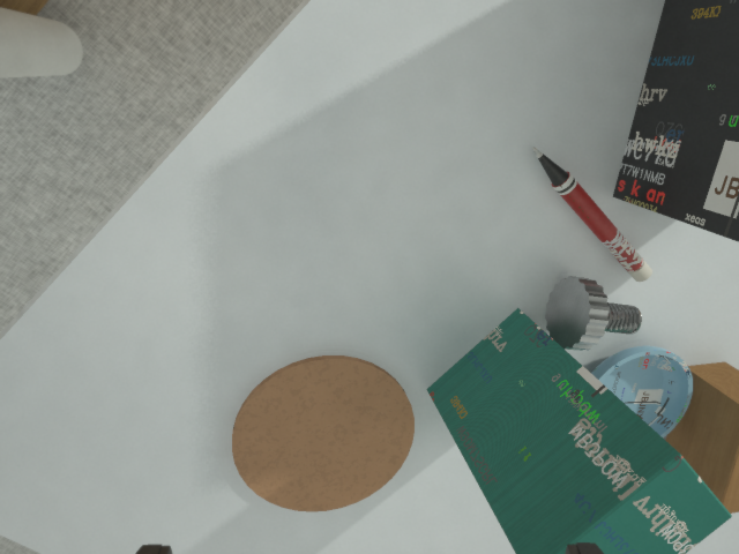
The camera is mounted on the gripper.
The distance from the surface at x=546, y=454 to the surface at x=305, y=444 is 13.4 cm.
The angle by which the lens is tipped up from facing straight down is 24 deg.
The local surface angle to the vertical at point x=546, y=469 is 0 deg.
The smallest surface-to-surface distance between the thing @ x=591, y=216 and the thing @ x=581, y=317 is 1.6 cm.
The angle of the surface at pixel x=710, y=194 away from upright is 0 deg.
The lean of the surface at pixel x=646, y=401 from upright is 90 deg.
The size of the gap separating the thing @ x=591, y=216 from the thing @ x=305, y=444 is 13.0 cm.
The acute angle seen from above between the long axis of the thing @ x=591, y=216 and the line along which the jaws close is 44 deg.
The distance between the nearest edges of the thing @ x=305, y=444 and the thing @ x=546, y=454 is 1.2 cm.
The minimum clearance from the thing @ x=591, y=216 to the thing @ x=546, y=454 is 5.5 cm.
